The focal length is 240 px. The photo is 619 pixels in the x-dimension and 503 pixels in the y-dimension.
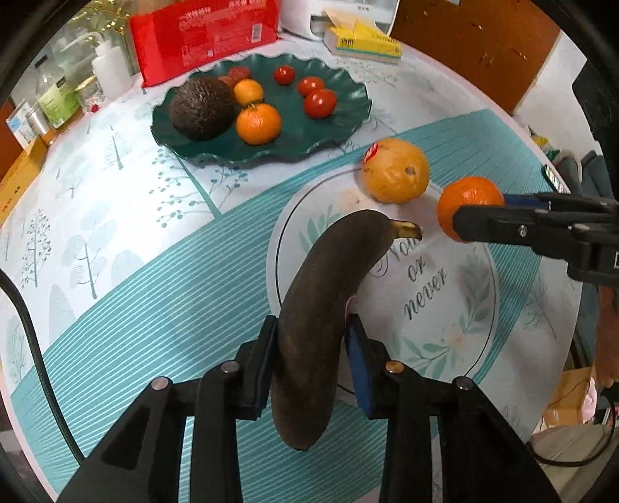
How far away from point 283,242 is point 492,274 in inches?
7.49

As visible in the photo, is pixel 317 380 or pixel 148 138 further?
pixel 148 138

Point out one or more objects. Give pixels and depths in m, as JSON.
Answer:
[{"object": "dark brown overripe banana", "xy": [324, 309], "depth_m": 0.102}]

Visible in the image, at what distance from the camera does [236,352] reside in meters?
0.135

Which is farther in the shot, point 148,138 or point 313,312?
point 148,138

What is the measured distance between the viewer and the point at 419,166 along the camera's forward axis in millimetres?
149

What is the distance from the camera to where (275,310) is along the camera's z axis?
0.147m

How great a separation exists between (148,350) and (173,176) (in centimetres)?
14.8

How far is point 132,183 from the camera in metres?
0.175

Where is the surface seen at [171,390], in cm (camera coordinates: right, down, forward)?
(-4.8, 4.5, 6.4)

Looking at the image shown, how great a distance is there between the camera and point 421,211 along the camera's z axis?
0.187 meters

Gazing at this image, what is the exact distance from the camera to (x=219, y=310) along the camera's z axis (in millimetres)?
144

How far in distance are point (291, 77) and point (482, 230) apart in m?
0.273

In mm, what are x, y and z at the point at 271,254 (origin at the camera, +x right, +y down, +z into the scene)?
(-25, -5, 161)

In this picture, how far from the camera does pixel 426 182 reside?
0.509ft

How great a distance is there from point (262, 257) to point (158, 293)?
80mm

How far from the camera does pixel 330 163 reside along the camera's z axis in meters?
0.196

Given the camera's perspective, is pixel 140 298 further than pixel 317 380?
Yes
